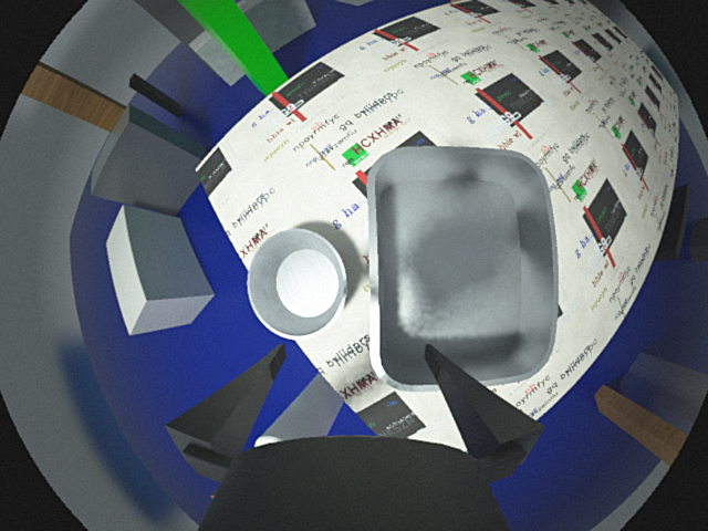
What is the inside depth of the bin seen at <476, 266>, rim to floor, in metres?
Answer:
0.064
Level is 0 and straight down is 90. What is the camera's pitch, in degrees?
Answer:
79
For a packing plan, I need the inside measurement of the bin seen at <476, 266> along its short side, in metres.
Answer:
0.160
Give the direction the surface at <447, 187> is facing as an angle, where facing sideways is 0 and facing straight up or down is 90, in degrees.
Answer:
90
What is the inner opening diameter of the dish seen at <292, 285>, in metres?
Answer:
0.110
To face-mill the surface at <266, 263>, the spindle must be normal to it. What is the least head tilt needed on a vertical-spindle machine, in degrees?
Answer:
65
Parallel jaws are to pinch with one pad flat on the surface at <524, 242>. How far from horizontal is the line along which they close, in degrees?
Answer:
2
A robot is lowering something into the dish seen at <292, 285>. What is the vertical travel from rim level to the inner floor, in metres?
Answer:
0.036
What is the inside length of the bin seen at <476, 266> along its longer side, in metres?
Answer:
0.198
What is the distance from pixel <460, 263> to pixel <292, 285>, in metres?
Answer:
0.192
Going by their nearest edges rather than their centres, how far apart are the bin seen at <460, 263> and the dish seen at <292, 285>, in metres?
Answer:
0.026
